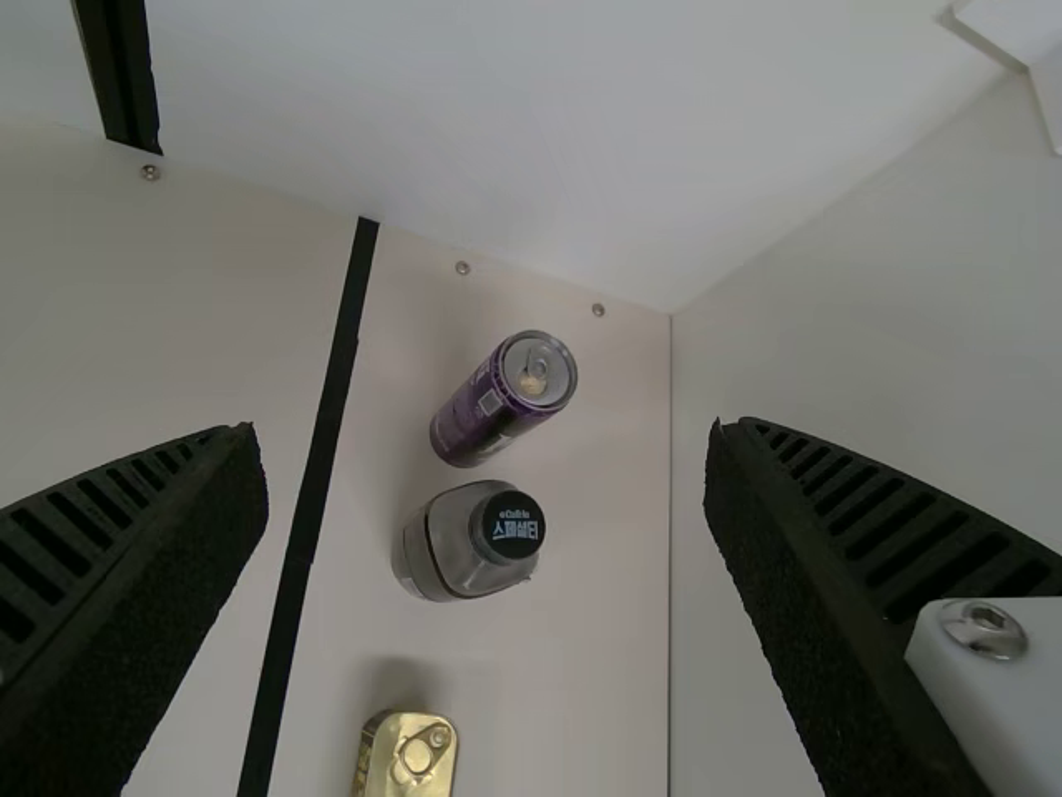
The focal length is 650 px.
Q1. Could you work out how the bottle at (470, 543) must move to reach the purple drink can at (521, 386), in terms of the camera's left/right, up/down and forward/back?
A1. 28 mm to the right, then 87 mm up, then 43 mm forward.

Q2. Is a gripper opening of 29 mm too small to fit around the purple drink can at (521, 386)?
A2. Yes.

